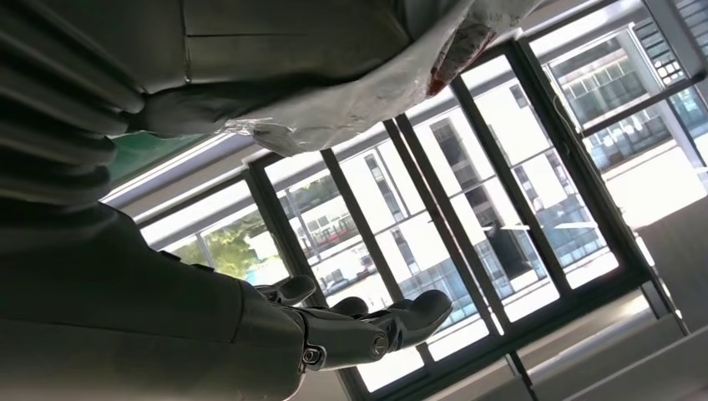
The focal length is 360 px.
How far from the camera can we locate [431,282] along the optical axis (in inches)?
123.13

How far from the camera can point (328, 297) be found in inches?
122.05

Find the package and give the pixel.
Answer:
(350, 100)
